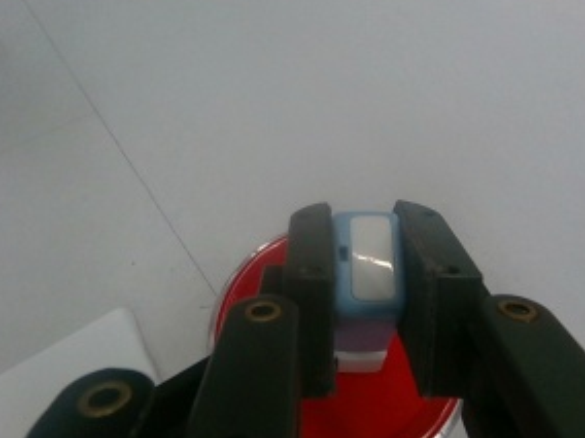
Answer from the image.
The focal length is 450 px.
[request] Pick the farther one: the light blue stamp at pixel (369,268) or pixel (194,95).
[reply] Pixel (194,95)
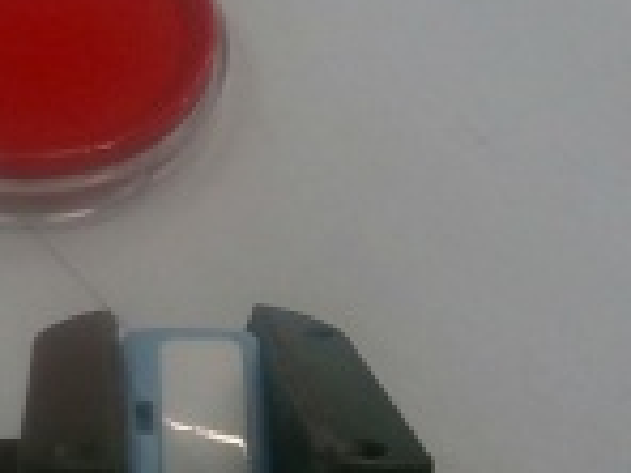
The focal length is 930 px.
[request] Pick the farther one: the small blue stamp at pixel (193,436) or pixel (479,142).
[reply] Pixel (479,142)
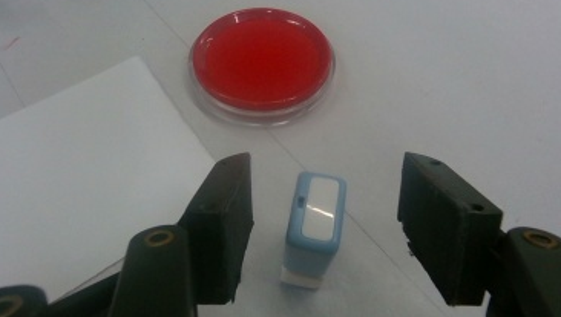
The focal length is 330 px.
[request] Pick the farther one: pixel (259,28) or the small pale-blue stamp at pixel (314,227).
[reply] Pixel (259,28)
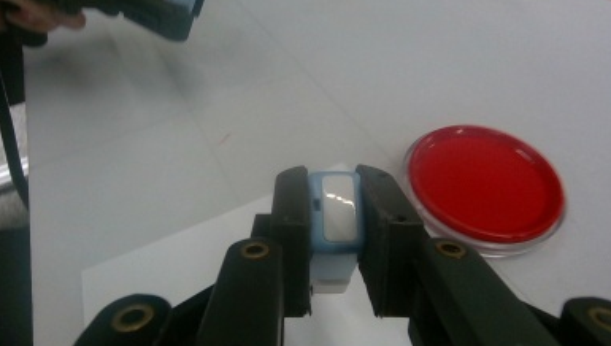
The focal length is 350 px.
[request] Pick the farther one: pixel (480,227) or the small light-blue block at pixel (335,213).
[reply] Pixel (480,227)
